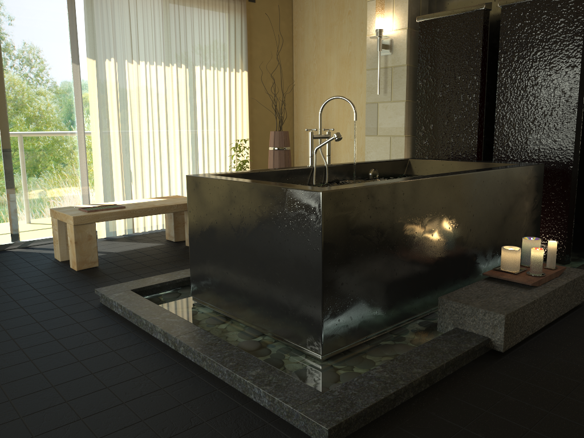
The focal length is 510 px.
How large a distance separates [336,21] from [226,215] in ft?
11.9

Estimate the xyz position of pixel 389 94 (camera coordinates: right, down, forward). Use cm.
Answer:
(89, -106, 462)

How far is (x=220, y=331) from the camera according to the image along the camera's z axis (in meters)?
2.50

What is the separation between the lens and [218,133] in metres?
5.38

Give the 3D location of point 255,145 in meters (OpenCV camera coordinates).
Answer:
(-0.42, -0.75, 5.76)

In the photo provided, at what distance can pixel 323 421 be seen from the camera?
5.26 feet

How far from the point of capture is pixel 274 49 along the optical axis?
5783mm

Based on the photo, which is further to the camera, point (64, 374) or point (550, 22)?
point (550, 22)

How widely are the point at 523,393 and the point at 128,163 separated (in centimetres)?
390

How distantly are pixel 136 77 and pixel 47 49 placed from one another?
30.0 inches

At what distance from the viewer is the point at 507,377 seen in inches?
80.2

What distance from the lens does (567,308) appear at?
8.72 feet

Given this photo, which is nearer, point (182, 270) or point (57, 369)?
point (57, 369)

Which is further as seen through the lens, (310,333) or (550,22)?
(550,22)

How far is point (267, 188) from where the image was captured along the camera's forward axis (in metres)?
2.28

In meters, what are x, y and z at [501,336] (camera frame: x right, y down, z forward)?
(0.91, 0.54, 2.19)

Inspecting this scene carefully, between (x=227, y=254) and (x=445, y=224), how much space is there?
1152mm

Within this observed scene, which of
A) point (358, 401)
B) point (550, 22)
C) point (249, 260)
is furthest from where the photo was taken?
point (550, 22)

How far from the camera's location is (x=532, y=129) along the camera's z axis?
372cm

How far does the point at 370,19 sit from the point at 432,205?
9.01 feet

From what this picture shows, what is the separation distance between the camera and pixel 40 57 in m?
4.33

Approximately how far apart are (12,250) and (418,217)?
3527mm

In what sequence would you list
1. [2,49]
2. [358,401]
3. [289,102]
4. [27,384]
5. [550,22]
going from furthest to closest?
[289,102]
[2,49]
[550,22]
[27,384]
[358,401]
